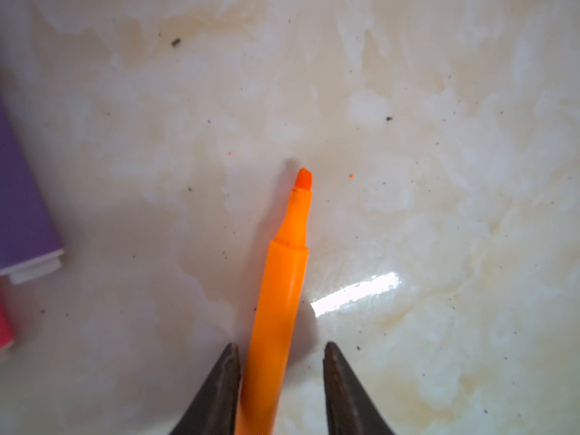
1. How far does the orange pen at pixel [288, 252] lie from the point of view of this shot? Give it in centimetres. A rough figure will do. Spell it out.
Eight centimetres.
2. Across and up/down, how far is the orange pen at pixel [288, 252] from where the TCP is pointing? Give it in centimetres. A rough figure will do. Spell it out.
Right by zero centimetres, up by four centimetres.
